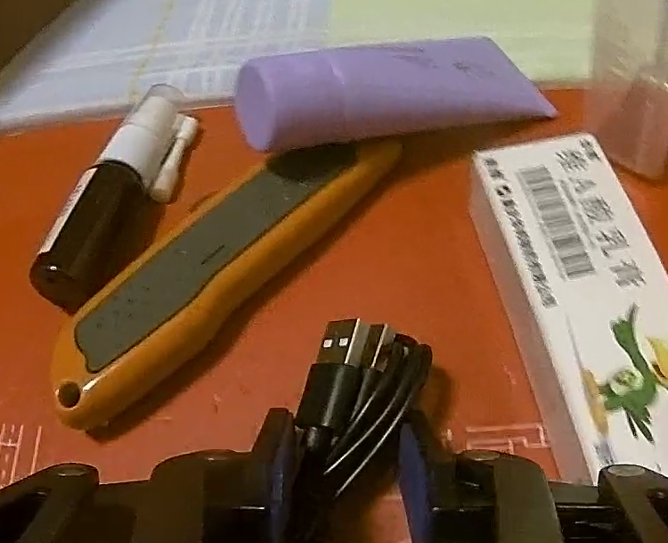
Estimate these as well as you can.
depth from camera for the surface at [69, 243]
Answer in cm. It's roughly 19.2 cm from the lens.
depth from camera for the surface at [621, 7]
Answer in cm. It's roughly 16.2 cm from the lens.
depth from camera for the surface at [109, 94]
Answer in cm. It's roughly 25.8 cm from the lens.
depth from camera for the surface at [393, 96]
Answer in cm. It's roughly 19.6 cm from the lens.
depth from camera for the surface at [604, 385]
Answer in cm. It's roughly 14.5 cm from the lens.
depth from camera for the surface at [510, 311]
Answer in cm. It's roughly 18.3 cm from the lens.
